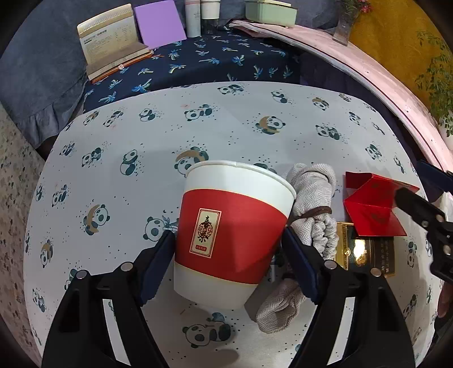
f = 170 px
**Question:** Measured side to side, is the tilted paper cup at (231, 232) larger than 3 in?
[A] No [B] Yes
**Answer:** [A]

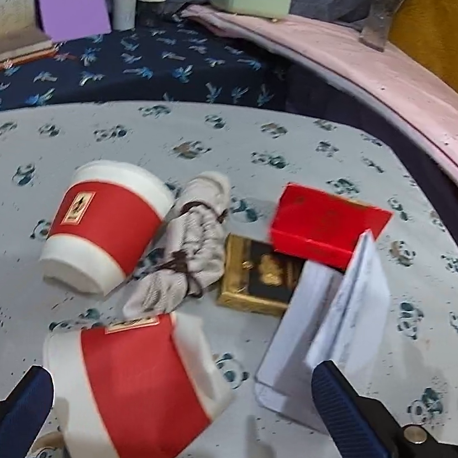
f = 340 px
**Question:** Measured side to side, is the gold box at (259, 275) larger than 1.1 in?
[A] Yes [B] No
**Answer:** [A]

